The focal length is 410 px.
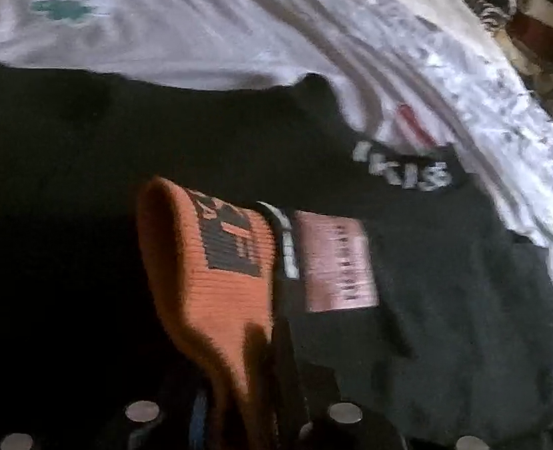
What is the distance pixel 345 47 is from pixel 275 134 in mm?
191

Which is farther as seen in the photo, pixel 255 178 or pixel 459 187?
pixel 459 187

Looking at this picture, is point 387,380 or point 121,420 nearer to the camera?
point 121,420

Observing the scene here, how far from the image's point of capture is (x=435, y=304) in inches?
8.42

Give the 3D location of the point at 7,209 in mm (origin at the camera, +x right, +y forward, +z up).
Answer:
(-91, 118, 6)

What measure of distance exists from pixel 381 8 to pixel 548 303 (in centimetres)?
41.1

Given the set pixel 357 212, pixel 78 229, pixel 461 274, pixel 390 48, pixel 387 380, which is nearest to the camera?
pixel 78 229

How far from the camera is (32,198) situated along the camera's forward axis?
0.410 ft

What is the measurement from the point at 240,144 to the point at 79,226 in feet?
0.293

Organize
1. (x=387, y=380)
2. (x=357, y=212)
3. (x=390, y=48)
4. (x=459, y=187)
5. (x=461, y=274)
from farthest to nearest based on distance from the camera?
(x=390, y=48)
(x=459, y=187)
(x=461, y=274)
(x=357, y=212)
(x=387, y=380)

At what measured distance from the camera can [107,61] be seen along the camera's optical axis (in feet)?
0.637

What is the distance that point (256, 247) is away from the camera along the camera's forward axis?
131 mm

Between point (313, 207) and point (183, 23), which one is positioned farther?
point (183, 23)

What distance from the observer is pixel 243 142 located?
195 mm

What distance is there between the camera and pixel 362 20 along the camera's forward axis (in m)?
0.427

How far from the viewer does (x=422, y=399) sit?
172mm

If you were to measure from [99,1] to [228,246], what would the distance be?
20.3 centimetres

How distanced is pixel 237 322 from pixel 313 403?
3.3 centimetres

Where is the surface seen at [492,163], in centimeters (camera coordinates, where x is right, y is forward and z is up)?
(23.6, 40.0, 6.7)

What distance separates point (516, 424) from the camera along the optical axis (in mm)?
207

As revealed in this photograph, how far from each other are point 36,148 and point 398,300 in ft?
0.584

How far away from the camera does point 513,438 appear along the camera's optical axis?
0.672 feet

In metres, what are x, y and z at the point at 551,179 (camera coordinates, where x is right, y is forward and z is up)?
(0.434, 0.538, 0.073)
